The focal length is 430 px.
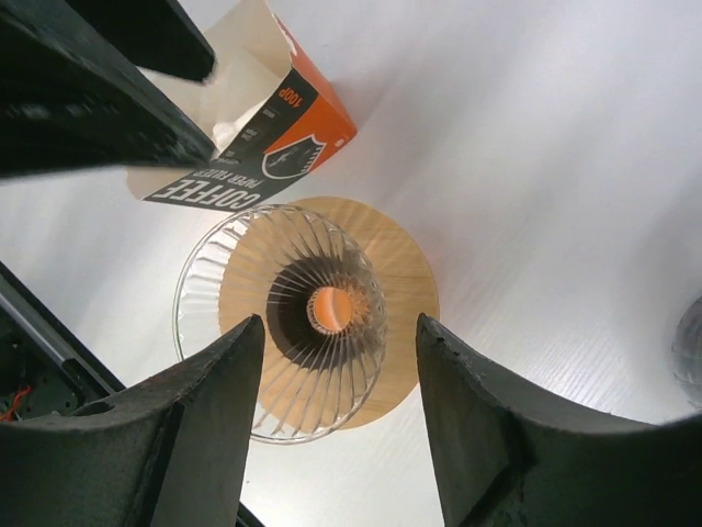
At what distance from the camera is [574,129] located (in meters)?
0.313

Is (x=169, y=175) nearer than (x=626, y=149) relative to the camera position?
Yes

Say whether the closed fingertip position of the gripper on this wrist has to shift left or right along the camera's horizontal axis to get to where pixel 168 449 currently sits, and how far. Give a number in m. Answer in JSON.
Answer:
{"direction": "left", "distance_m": 0.025}

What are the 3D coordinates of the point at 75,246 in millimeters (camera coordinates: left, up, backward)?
(297, 22, -459)

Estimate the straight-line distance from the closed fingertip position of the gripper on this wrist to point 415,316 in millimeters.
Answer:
66

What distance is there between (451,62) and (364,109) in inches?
3.08

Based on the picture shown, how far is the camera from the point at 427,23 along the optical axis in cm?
34.8

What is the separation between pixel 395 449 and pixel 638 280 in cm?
22.2

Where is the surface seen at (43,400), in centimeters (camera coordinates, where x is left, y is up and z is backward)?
(32.8, -14.2, -45.3)

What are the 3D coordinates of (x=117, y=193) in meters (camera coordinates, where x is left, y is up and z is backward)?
(0.242, 0.076, -0.442)

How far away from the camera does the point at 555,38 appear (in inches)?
12.53

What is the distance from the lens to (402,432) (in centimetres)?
34.7

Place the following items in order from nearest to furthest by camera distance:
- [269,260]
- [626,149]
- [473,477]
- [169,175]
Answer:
[473,477]
[269,260]
[169,175]
[626,149]

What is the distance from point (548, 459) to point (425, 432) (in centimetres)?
30.8

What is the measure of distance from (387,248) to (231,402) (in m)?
0.124

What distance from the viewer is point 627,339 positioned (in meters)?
0.299

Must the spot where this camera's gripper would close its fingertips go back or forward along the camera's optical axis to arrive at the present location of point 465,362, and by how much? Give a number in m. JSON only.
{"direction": "back", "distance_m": 0.049}

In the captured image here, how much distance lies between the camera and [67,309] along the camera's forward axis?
18.14 inches

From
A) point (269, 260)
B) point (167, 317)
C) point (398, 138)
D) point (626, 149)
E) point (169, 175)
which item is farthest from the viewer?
point (167, 317)

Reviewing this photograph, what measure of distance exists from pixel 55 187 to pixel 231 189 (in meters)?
0.275

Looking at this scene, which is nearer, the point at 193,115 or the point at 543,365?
the point at 193,115

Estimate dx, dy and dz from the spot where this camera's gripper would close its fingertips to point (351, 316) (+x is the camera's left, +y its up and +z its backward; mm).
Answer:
(-4, -6, -82)

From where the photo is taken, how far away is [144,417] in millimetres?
66

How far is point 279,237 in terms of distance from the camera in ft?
0.748

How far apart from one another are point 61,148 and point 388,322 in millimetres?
146

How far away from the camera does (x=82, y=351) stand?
452 millimetres

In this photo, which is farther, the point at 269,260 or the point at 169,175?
the point at 169,175
